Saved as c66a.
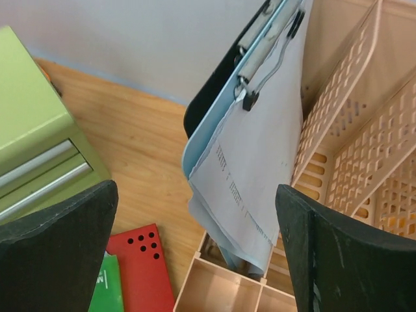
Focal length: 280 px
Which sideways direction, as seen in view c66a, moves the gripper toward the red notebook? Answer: left
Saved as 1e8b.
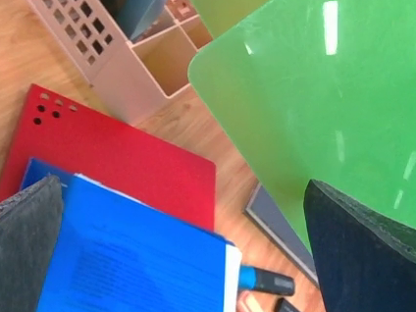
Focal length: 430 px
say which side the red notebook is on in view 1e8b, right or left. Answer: left
